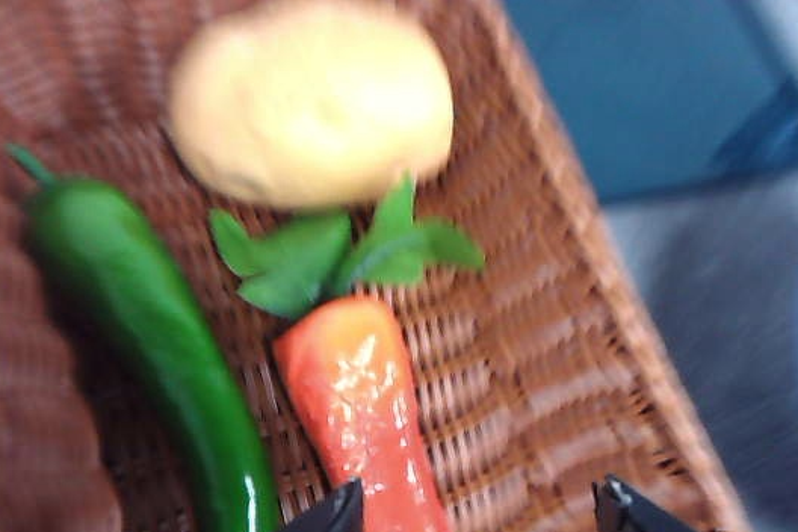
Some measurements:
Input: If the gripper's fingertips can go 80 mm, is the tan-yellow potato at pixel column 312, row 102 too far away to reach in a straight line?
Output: yes
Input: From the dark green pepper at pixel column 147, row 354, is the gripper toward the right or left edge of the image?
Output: right
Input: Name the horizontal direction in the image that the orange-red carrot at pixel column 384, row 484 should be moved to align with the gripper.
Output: right
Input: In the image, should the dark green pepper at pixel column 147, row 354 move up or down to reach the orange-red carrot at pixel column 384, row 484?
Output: down
